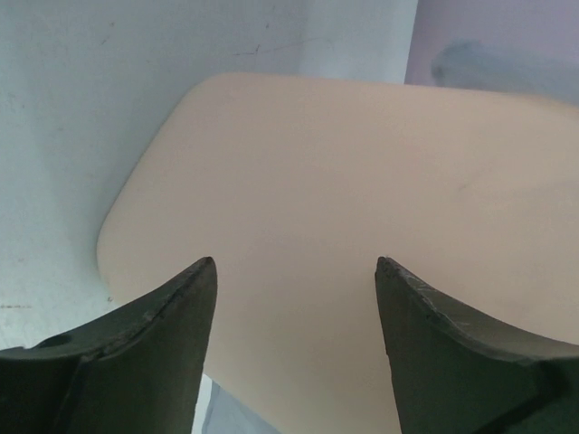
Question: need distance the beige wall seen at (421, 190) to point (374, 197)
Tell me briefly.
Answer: Close to 0.020 m.

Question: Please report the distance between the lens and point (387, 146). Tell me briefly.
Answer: About 0.175 m from the camera.

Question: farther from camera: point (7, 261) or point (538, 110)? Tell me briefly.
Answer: Point (7, 261).

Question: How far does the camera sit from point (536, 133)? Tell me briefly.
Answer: Somewhere near 0.164 m.

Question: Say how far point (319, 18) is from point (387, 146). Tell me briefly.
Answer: Roughly 0.234 m in a straight line.

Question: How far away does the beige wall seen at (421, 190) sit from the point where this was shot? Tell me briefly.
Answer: Roughly 0.161 m.

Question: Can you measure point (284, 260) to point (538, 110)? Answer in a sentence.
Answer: I get 0.132 m.

